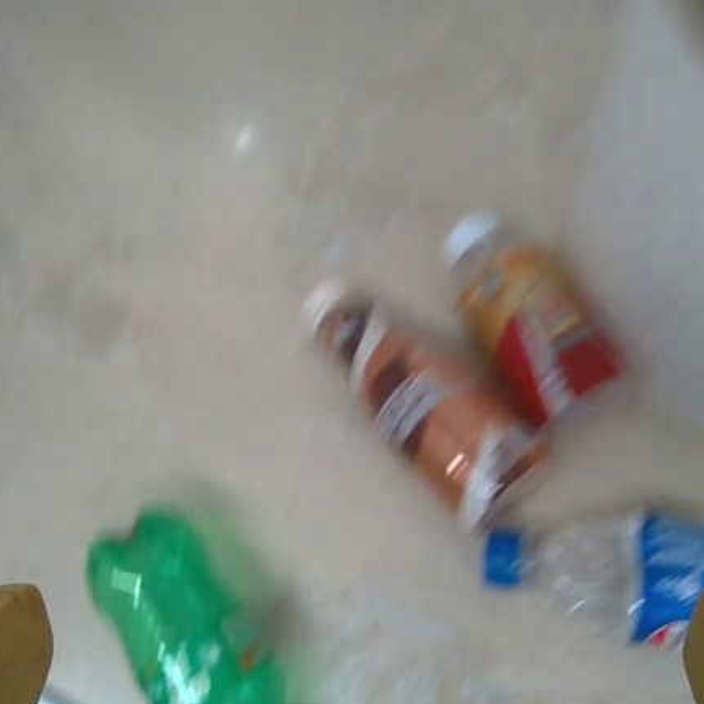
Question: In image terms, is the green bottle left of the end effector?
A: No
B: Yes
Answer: B

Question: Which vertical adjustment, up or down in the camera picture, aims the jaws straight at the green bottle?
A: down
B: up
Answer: A

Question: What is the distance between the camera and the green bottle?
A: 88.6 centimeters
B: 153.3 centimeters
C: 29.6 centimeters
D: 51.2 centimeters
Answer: C

